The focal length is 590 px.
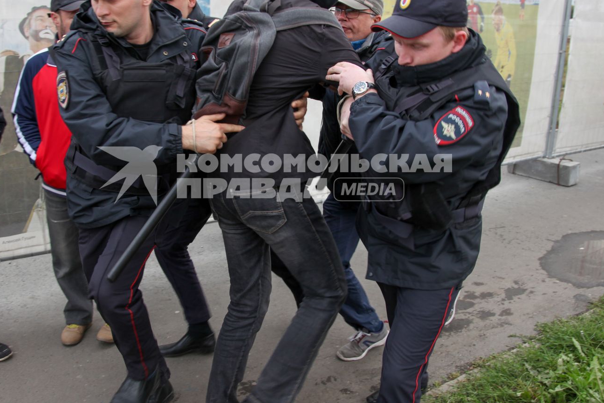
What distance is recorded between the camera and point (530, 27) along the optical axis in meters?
6.44

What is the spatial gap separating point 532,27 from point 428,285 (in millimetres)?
5145

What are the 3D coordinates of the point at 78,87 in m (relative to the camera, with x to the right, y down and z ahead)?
(-0.93, -0.47, 2.40)

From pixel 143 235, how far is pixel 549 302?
9.71 feet

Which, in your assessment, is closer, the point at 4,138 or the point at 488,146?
the point at 488,146

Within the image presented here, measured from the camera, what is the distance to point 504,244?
5.25 meters

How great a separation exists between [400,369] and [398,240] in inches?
18.6

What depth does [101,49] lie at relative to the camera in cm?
247

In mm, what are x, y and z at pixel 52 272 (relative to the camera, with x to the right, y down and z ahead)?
(-1880, 532, 4392)

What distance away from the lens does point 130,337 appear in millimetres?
2659

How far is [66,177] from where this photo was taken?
2858 mm

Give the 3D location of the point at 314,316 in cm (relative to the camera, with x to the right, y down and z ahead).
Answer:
(5, 48, 251)

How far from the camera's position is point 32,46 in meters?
3.91

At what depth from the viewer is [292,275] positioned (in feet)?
8.84

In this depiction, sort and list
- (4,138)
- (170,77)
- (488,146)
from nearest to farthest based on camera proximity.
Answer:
(488,146) < (170,77) < (4,138)

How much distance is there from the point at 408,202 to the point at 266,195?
546 mm

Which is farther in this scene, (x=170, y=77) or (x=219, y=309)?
(x=219, y=309)

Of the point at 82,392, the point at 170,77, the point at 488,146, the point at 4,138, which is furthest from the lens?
the point at 4,138

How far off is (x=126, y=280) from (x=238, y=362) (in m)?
0.61

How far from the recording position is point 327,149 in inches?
123

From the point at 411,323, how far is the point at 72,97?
1.64 metres

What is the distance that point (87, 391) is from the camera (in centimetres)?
307

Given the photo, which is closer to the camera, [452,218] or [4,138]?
[452,218]
